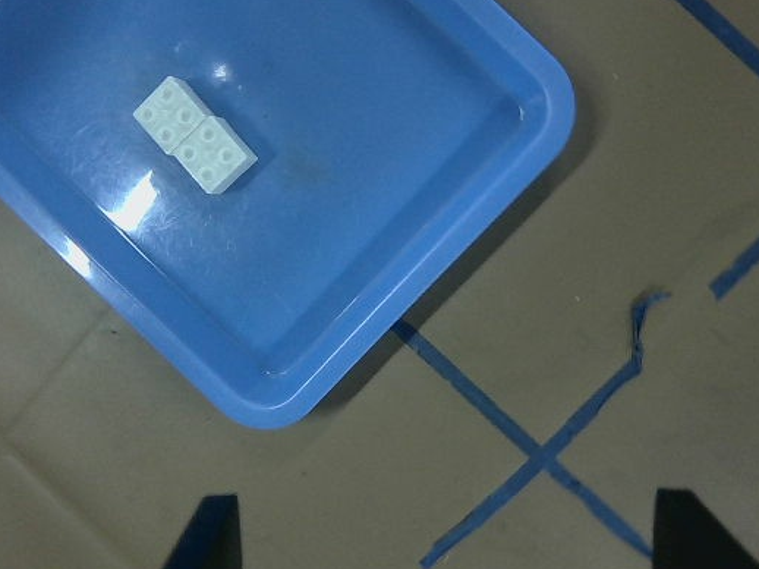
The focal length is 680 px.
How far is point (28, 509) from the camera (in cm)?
45.1
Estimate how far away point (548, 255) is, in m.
0.387
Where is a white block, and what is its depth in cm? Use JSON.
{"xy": [211, 154], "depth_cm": 38.6}
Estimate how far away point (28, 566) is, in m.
0.455
